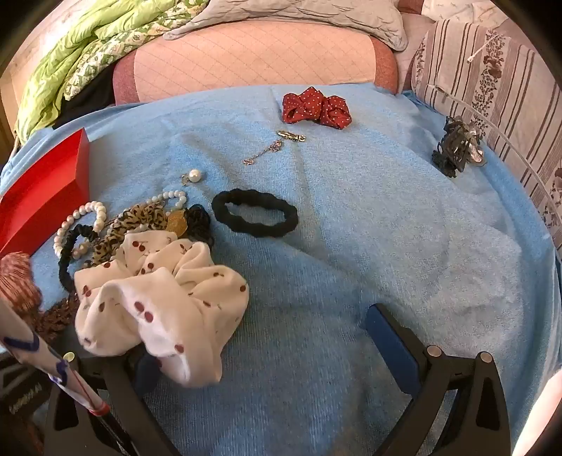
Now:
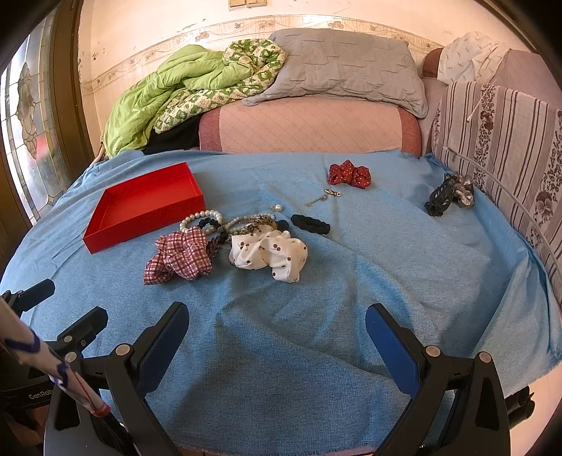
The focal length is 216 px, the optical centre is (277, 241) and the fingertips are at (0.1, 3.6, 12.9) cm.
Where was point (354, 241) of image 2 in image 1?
[347, 238]
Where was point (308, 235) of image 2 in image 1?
[251, 243]
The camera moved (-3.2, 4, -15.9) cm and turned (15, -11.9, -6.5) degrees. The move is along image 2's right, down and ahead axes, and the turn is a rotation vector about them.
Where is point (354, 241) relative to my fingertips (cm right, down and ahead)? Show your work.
In image 1: (347, 238)
Lens distortion: small
With the camera's turn undone = (347, 238) rotated by (-15, 11.9, 6.5) degrees = (401, 310)
Shift in y = 310 - 241 = 69 px
Pixels from centre = 310 - 241 = 69 px
Depth = (focal length * move down - pixels from centre * move ahead) / shift = (216 * 4 - 69 * (-15.9)) / 69 = (864 - (-1097.1)) / 69 = 1961.1 / 69 = 28.4 cm
Right of the camera ≈ 10.6 cm
Down from the camera ≈ 0.0 cm
Offset = (right, down, depth) - fingertips = (10.6, 0.0, 28.4) - (0.1, 3.6, 12.9) = (10.5, -3.6, 15.5) cm
Would closing now pinch that exact spot? no
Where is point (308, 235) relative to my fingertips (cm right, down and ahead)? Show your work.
In image 1: (251, 243)
Lens distortion: small
With the camera's turn undone = (251, 243) rotated by (-15, 11.9, 6.5) degrees = (293, 300)
Shift in y = 300 - 235 = 65 px
Pixels from centre = 300 - 241 = 59 px
Depth = (focal length * move down - pixels from centre * move ahead) / shift = (216 * 4 - 59 * (-15.9)) / 65 = (864 - (-938.1)) / 65 = 1802.1 / 65 = 27.7 cm
Right of the camera ≈ 4.1 cm
Down from the camera ≈ -0.9 cm
Offset = (right, down, depth) - fingertips = (4.1, -0.9, 27.7) - (0.1, 3.6, 12.9) = (4.0, -4.5, 14.8) cm
Would closing now pinch that exact spot? no
